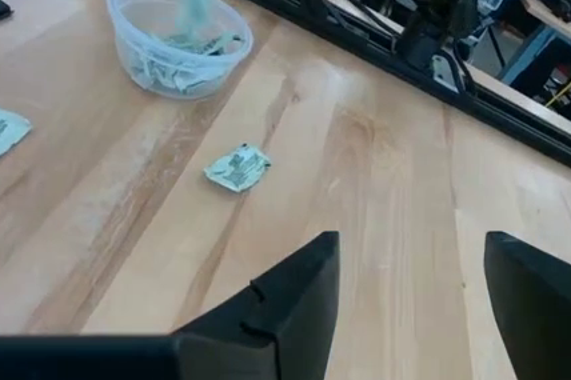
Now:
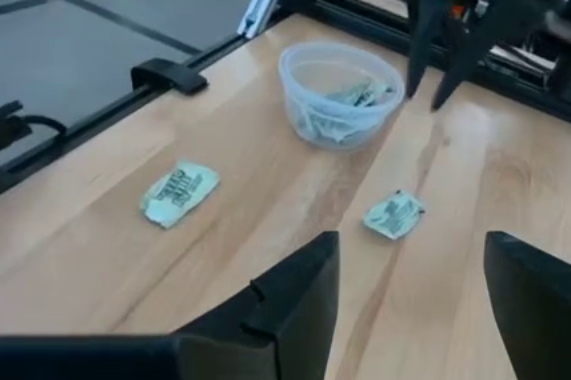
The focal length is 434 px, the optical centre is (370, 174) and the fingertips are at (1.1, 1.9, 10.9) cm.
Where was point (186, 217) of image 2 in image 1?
out of view
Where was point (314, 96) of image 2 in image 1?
[153, 41]
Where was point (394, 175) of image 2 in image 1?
[240, 128]
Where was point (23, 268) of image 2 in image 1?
out of view
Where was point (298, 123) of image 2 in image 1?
[132, 68]
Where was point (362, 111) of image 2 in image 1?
[207, 60]
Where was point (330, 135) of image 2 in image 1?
[171, 83]
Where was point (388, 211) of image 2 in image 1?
[233, 164]
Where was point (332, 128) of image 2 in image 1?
[175, 77]
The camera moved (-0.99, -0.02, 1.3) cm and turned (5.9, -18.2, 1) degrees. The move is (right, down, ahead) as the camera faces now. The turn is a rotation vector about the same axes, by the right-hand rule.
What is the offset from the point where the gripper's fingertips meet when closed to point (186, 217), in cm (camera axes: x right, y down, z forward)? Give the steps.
Same point in image 1: out of view, so can't triangulate
Estimated depth ≈ 27.4 cm
Right of the camera = (x − centre x) × depth ÷ focal length = (186 − 370) × 27.4 ÷ 434 = -11.6 cm
Down from the camera = (y − centre y) × depth ÷ focal length = (217 − 174) × 27.4 ÷ 434 = 2.7 cm
From the fingertips = (right, down, depth) − fingertips = (-11.6, 2.7, 27.4) − (1.1, 1.9, 10.9) = (-12.7, 0.8, 16.5) cm
Between the fingers? no
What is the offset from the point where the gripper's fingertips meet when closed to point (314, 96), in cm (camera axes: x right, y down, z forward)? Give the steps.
Same point in image 1: (153, 41)
Lens distortion: small
Without the rotation = (153, 41) rotated by (-5.9, 18.2, -1) degrees = (308, 101)
Disparity in x = 308 − 314 = -6 px, too small to triangulate
Estimated depth ≈ 32.2 cm
Right of the camera = (x − centre x) × depth ÷ focal length = (314 − 370) × 32.2 ÷ 434 = -4.2 cm
Down from the camera = (y − centre y) × depth ÷ focal length = (96 − 174) × 32.2 ÷ 434 = -5.8 cm
From the fingertips = (right, down, depth) − fingertips = (-4.2, -5.8, 32.2) − (1.1, 1.9, 10.9) = (-5.3, -7.7, 21.3) cm
Between the fingers? no
